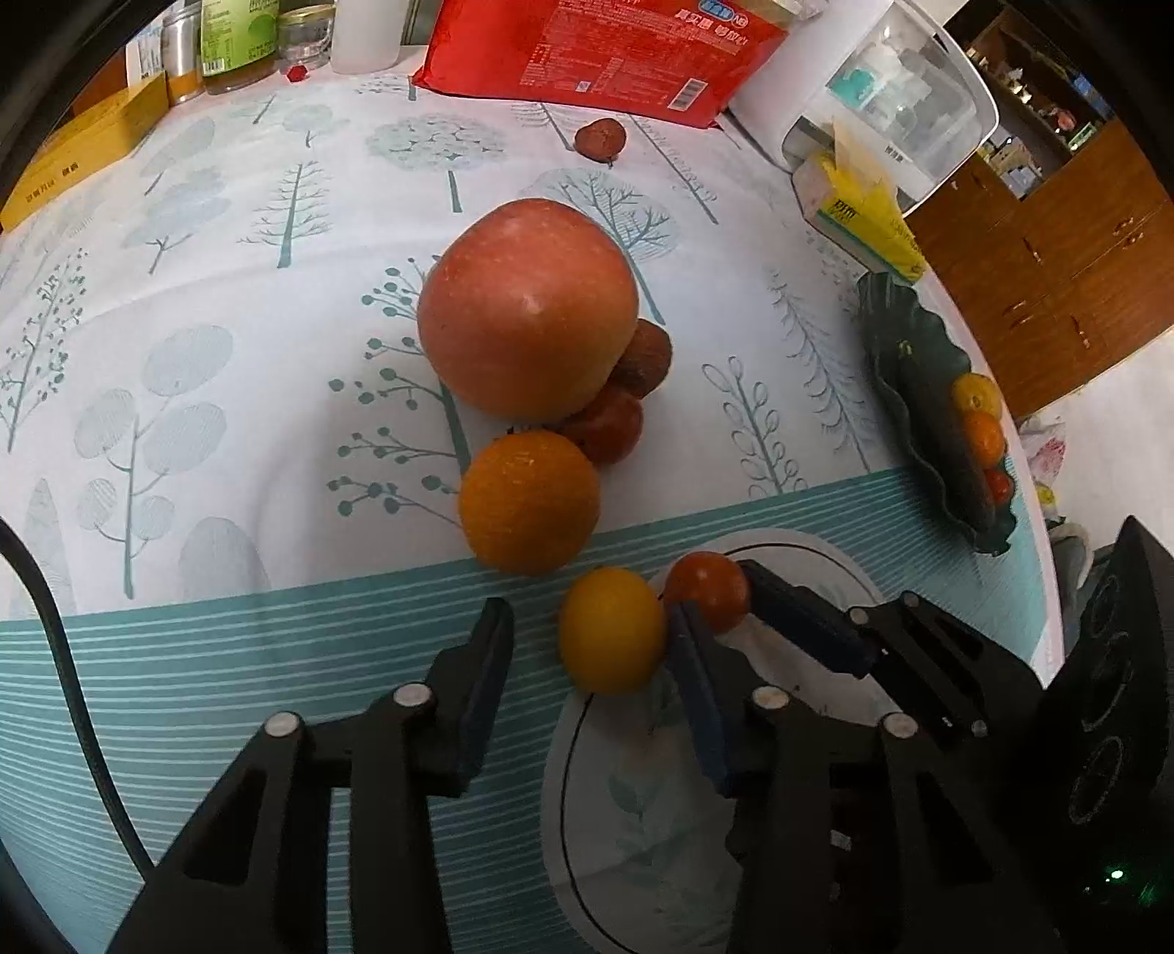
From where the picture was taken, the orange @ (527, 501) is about 4.3 inches away.
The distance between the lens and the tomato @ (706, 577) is 5.3 inches.
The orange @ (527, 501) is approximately 1.4 inches in width.
